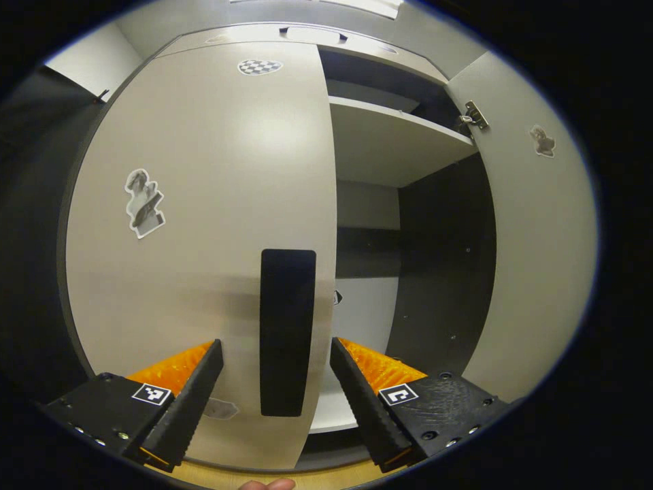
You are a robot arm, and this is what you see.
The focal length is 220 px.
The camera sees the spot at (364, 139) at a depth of 27 centimetres.
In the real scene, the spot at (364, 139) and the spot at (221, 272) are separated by 26 centimetres, point to point.
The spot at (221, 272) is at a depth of 13 centimetres.
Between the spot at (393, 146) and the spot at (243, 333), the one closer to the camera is the spot at (243, 333).
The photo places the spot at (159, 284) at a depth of 12 centimetres.
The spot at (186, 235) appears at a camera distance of 13 centimetres.
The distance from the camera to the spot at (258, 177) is 14 centimetres.
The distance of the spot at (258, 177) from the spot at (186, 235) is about 7 centimetres.
